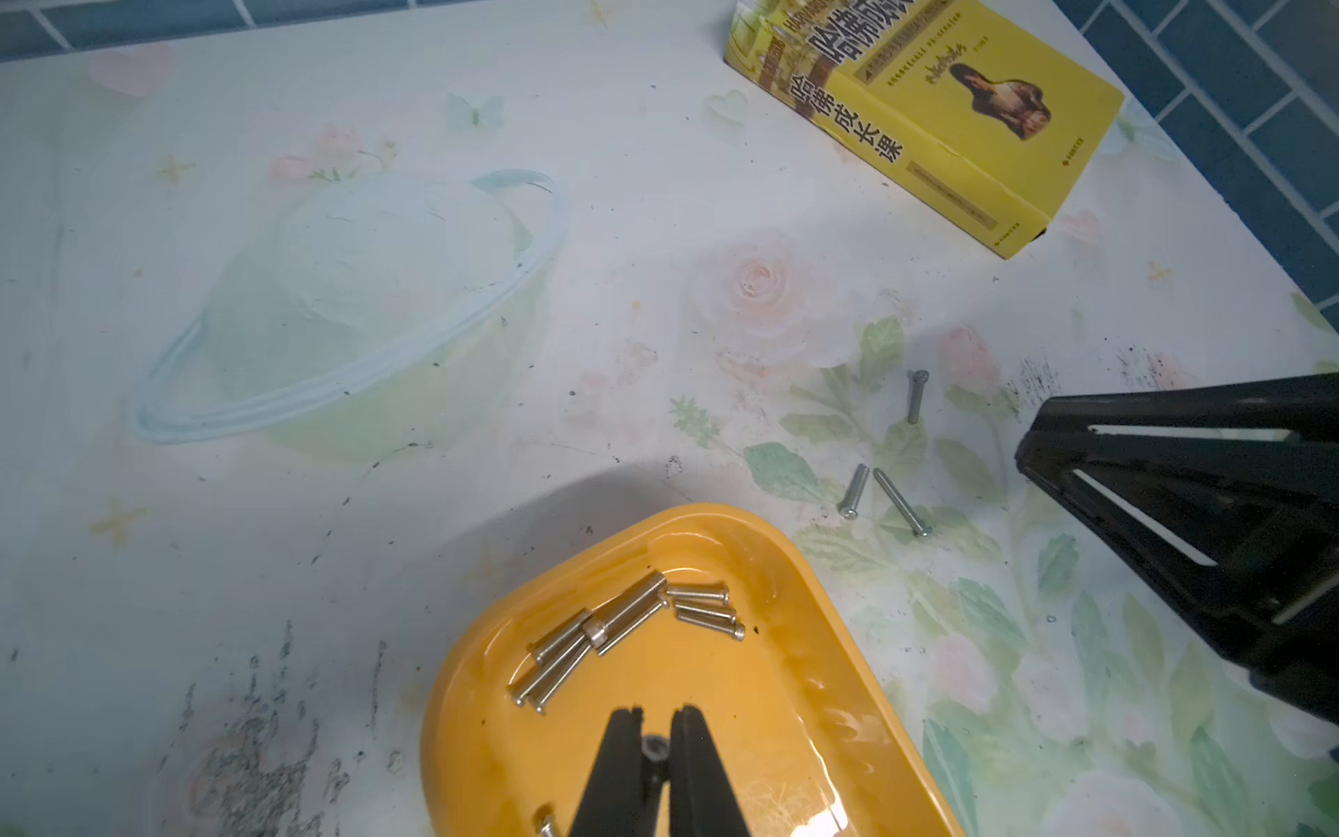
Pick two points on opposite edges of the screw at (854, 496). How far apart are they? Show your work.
True size ≈ 3.4 cm
Edge pixels: (844, 517), (868, 468)
Size in the image = sqrt((868 - 844)^2 + (517 - 468)^2) = 55 px
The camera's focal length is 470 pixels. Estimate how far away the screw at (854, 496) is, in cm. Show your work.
Depth = focal length * true size / size in the image = 470 * 3.4 / 55 = 29.1 cm
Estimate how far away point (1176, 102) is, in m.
0.455
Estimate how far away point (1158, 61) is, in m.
0.459
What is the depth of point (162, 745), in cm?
21.0
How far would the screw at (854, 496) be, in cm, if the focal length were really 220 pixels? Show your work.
Depth = focal length * true size / size in the image = 220 * 3.4 / 55 = 13.6 cm
